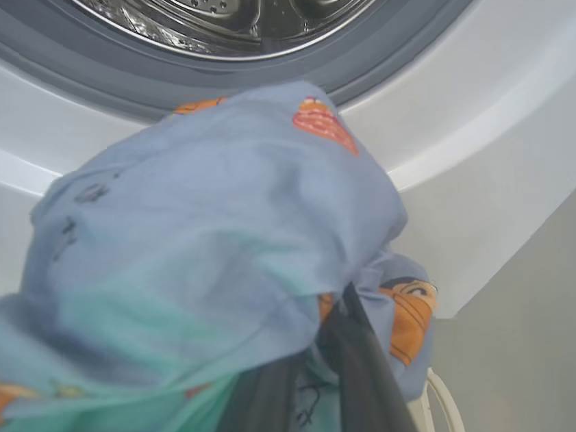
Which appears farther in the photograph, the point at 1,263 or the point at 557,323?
the point at 557,323

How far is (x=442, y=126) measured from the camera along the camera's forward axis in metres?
0.207

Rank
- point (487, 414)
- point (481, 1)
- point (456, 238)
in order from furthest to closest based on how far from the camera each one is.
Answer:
point (487, 414) > point (456, 238) > point (481, 1)

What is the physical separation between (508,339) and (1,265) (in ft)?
1.835

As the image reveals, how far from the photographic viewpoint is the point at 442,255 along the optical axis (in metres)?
0.301

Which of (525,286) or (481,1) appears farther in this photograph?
(525,286)

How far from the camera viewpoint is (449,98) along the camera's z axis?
194 mm

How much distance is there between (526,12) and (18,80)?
0.271m

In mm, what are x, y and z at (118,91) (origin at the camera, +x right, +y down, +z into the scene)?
(-95, -71, 197)

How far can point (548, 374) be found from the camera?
0.387 meters

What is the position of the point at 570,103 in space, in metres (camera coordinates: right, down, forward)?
(0.168, -0.067, 0.177)

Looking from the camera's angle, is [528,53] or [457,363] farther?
[457,363]

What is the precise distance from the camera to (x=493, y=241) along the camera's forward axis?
11.25 inches

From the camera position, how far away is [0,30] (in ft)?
0.553

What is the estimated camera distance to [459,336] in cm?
42.1

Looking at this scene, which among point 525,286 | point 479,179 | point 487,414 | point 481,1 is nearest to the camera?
point 481,1

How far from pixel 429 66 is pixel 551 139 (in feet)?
0.327

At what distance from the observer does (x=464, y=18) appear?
0.529 ft

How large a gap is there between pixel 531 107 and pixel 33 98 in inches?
11.26

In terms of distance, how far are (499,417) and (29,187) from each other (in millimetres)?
500

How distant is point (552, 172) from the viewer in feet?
0.722

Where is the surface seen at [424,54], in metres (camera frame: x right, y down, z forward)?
(0.076, -0.090, 0.176)

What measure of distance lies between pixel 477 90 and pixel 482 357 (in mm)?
363
